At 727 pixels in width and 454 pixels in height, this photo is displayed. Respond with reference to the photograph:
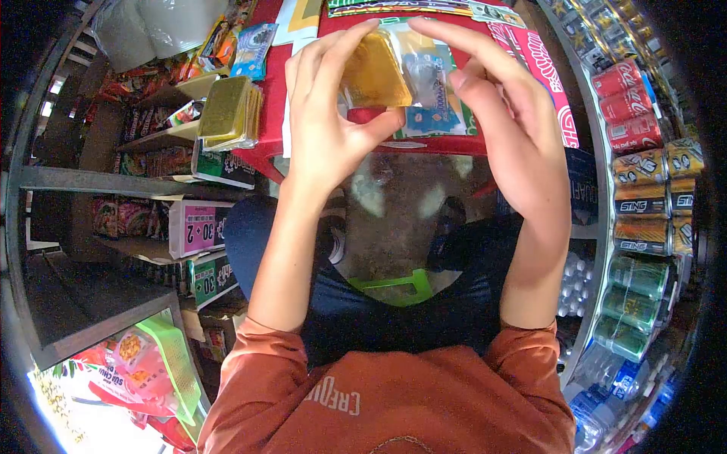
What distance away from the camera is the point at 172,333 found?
311 mm

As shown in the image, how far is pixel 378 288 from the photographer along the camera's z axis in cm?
63.5

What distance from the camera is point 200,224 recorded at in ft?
1.331

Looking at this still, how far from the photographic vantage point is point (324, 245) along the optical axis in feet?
2.231

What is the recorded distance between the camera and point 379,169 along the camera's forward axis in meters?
0.780

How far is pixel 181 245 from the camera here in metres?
0.345

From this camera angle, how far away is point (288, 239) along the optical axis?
0.234 metres
